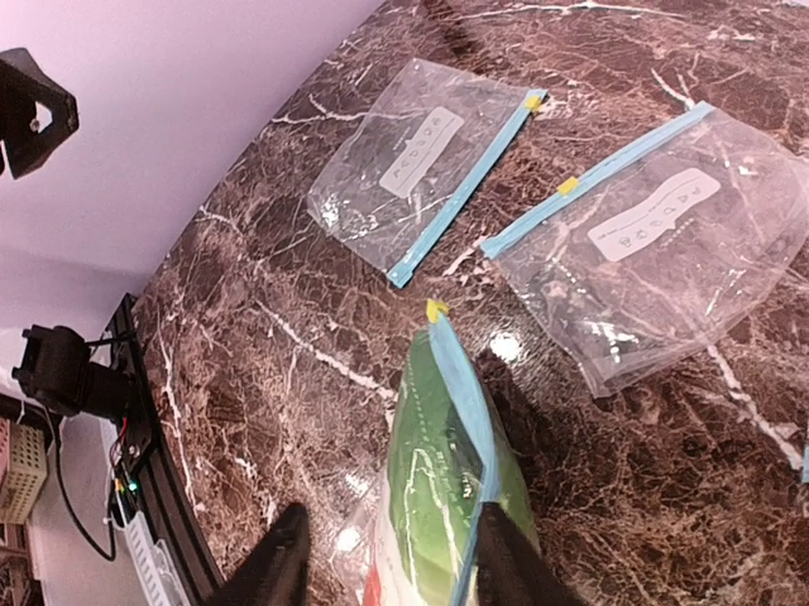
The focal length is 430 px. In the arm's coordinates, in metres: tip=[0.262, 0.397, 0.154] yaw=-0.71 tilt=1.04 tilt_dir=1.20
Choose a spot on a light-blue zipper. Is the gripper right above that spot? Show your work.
Light-blue zipper: at (664, 133)
Where the gripper would land: (529, 514)
Offset right in the image ≈ 0.137 m
Offset up in the image ≈ 0.215 m
Image right, in the arm's axes = (cos(yaw), sin(yaw)) = (cos(-0.71), sin(-0.71)) = (0.758, -0.652)
Image up, in the arm's axes = (-sin(yaw), cos(yaw)) = (0.652, 0.758)
Move = offset right × image right + offset up × image up = 0.137 × (0.758, -0.652) + 0.215 × (0.652, 0.758) = (0.244, 0.074) m
Goal = tip + move = (0.262, 0.397) + (0.244, 0.074) = (0.506, 0.471) m
Distance to move = √(0.244² + 0.074²) = 0.255 m
Lined up (within 0.02 m)? 0.255 ≥ 0.02, so no
